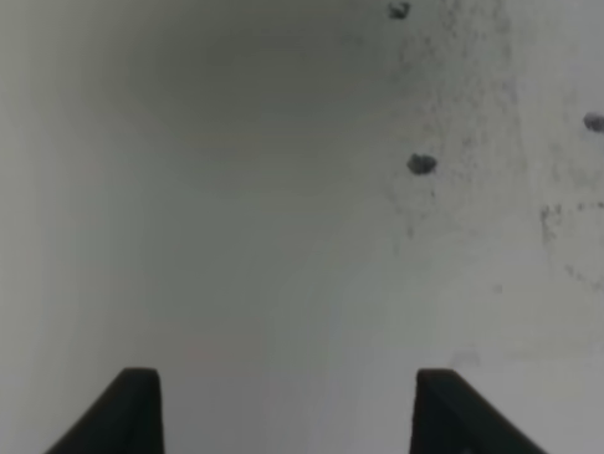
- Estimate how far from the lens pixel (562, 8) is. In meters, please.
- 0.308 meters
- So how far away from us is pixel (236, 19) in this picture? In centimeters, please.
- 30.1 centimeters
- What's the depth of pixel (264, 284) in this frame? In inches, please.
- 11.8 inches
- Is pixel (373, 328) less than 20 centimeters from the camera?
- Nope
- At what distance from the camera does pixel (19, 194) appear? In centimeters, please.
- 29.5 centimeters
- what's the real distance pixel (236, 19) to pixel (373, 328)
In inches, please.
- 5.3 inches
